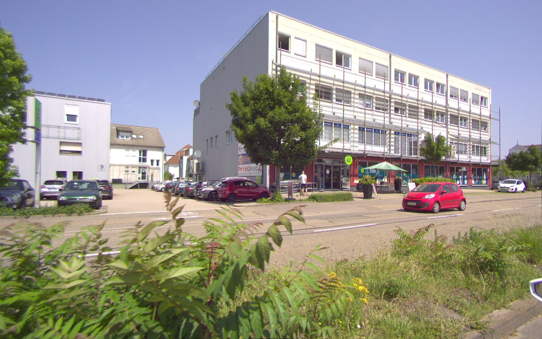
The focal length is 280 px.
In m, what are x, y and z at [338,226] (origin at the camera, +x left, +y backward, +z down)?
(-2.11, -8.95, 1.69)

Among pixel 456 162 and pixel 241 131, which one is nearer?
pixel 241 131

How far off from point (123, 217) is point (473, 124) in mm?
44763

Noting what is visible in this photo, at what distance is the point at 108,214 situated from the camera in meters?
10.9

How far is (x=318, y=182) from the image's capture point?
24887mm

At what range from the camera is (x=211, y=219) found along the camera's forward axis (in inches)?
412

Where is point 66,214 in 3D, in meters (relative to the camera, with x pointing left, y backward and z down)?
(7.78, -10.46, 1.56)

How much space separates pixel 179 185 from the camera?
96.1 ft

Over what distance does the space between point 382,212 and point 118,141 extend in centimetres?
4766

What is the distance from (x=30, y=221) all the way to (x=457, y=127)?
43.0m

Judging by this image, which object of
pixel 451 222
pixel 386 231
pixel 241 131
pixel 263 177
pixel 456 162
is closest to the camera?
pixel 386 231

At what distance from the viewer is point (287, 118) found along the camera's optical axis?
1500 centimetres

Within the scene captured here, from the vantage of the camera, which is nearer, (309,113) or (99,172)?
(309,113)

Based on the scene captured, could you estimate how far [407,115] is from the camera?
31.3m

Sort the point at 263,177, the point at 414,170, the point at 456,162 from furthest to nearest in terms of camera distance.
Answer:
the point at 456,162 > the point at 414,170 > the point at 263,177

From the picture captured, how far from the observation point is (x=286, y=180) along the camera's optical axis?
19.2 meters

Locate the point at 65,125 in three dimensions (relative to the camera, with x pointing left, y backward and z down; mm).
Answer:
(20001, -26771, -4280)

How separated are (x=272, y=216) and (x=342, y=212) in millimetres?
3465

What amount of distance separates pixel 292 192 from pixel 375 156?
12.0m

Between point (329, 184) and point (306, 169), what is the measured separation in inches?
298

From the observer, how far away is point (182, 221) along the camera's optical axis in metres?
10.1

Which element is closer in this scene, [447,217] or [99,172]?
[447,217]

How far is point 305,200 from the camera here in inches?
648
